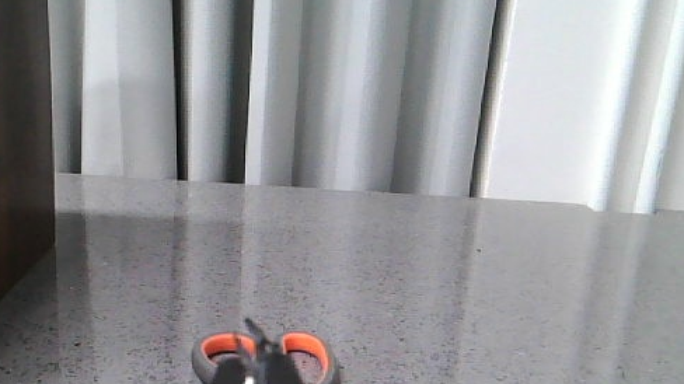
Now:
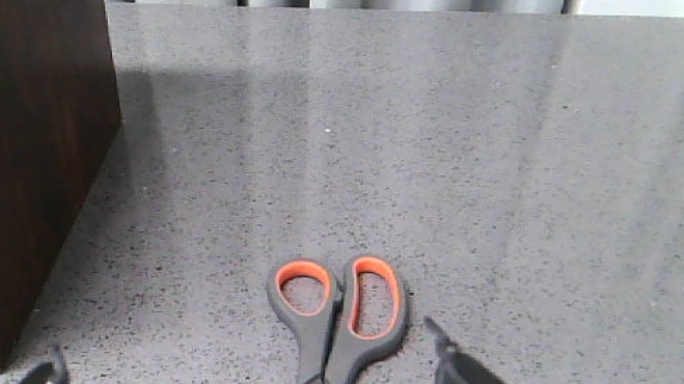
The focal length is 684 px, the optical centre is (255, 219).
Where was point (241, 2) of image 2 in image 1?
[181, 178]
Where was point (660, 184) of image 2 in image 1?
[573, 300]
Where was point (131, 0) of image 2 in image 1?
[77, 172]
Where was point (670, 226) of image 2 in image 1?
[587, 328]
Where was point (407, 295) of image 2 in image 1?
[337, 366]
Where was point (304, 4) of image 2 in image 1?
[240, 182]
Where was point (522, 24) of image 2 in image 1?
[435, 201]
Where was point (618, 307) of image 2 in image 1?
[548, 382]
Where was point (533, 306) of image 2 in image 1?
[464, 379]
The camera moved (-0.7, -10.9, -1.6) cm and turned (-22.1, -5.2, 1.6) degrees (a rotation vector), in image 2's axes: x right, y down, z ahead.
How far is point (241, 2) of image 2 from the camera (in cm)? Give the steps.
Match in image 1: (181, 178)
Lens distortion: small
Corrected for the turn = (181, 178) rotated by (22.1, 5.2, -1.6) degrees = (234, -105)
Shift in y = -105 - 2 = -107 px
Pixels from centre = -105 - 219 = -324 px
Depth = (focal length · move down - pixels from centre · move ahead) / shift = (684 · (-10.9) - (-324) · (-1.6)) / (-107) = (-7455.6 - 518.4) / (-107) = -7974 / (-107) = 74.5 cm
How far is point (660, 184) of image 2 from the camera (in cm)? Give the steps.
Match in image 1: (573, 300)
Lens distortion: small
Corrected for the turn = (573, 300) rotated by (22.1, 5.2, -1.6) degrees = (663, 18)
Shift in y = 18 - 184 = -166 px
Pixels from centre = 18 - 219 = -201 px
Depth = (focal length · move down - pixels from centre · move ahead) / shift = (684 · (-10.9) - (-201) · (-1.6)) / (-166) = (-7455.6 - 321.6) / (-166) = -7777.2 / (-166) = 46.9 cm
